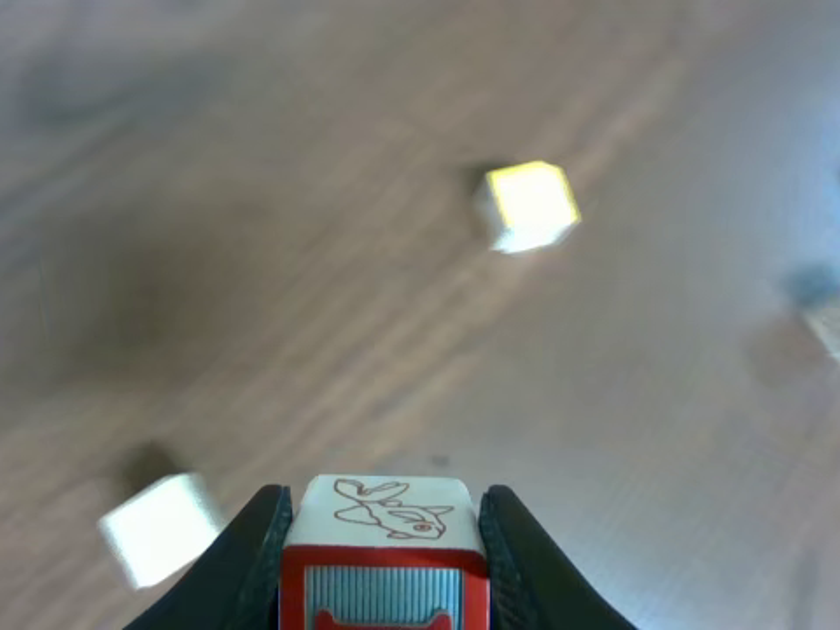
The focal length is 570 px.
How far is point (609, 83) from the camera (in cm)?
32.3
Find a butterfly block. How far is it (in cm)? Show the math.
Location: (384, 560)
Opposite edges: (282, 553), (483, 553)
Size in pixels = 483 - 282 = 201 px
True size ≈ 2.8 cm
Depth = focal length · true size / size in pixels = 570 · 2.8 / 201 = 7.9 cm
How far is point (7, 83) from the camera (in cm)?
29.2
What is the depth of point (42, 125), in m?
0.287
